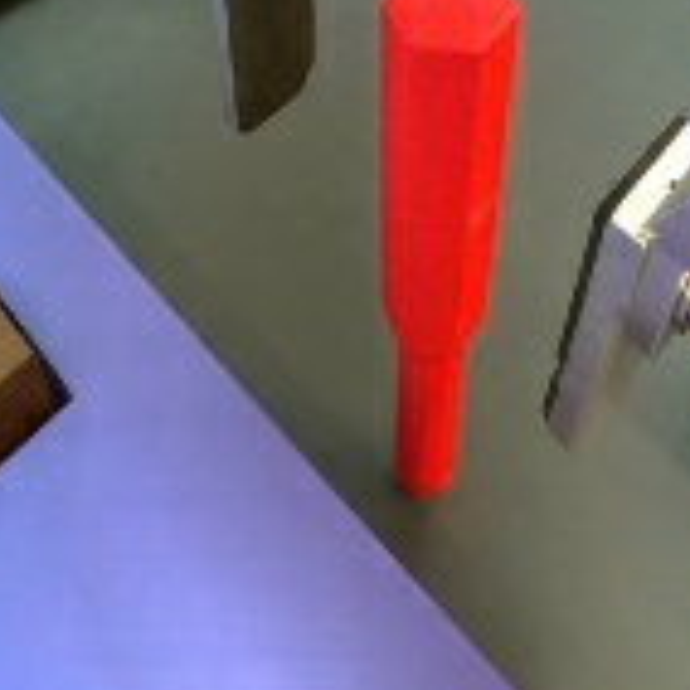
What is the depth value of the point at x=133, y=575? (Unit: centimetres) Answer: 12.5cm
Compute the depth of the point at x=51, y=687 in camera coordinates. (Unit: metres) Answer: 0.116m
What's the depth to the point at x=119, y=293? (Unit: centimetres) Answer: 15.7cm
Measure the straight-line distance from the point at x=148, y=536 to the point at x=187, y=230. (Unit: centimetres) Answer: 12.9cm
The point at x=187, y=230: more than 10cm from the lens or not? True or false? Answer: True
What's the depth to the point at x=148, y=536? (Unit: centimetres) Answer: 12.9cm
